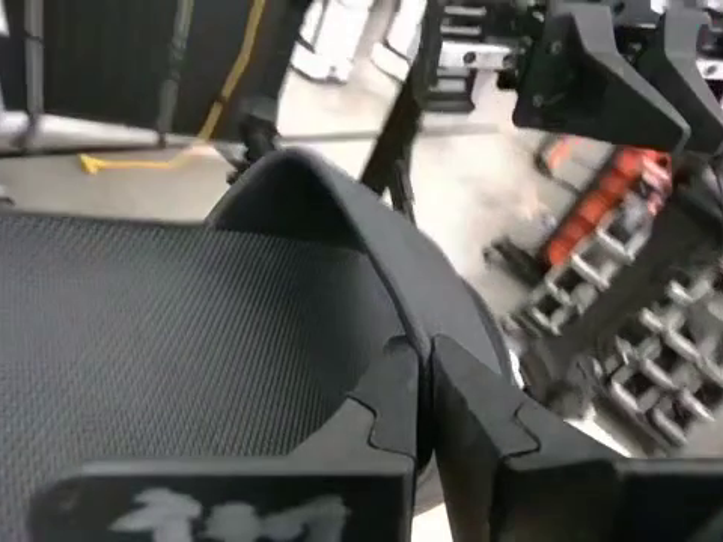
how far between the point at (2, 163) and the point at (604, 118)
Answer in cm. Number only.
224.1
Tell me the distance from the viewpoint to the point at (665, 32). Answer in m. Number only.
0.225
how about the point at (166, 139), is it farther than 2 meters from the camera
yep
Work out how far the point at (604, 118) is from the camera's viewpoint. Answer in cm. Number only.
21.8
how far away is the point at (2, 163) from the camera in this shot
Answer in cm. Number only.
187.2
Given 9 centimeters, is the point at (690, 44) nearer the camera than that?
nope
